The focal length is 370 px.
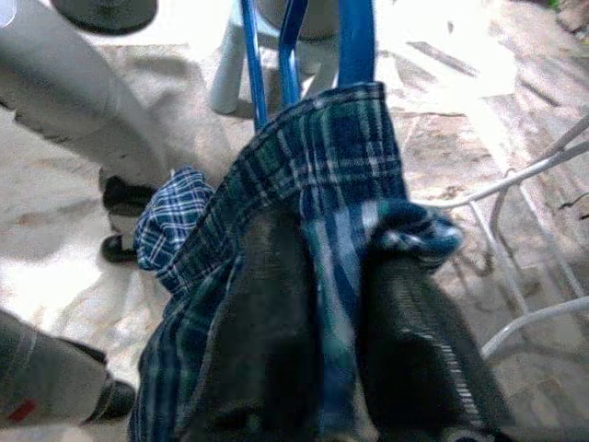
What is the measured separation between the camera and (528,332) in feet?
3.376

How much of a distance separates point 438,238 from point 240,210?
0.199ft

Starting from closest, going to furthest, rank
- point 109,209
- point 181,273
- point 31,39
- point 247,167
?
point 247,167
point 181,273
point 31,39
point 109,209

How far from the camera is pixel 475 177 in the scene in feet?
4.048

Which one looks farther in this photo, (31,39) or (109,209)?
(109,209)

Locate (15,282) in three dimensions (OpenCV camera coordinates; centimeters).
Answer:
(-55.5, 13.1, 74.2)

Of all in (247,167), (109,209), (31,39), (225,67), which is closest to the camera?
(247,167)

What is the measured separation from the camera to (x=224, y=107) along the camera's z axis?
1.030m

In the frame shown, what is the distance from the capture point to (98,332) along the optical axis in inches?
29.25

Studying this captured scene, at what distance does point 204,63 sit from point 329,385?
1.184 metres

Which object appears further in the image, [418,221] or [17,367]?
[17,367]

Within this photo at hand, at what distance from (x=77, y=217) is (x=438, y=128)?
1124 millimetres

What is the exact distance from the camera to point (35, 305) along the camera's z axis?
2.408ft

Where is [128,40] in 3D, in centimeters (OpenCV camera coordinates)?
(-47.3, -50.6, 106.5)

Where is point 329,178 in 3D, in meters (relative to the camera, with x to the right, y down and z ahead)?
(0.008, -0.008, 0.081)

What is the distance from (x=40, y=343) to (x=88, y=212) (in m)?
0.605

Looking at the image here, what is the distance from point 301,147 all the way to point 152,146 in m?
0.384

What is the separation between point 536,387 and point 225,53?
45.91 inches

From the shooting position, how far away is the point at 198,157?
0.975 m

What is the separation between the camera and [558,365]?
1.012 m

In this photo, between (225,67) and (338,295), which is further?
(225,67)

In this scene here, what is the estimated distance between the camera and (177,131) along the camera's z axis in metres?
0.990

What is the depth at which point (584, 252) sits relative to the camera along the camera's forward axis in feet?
4.039
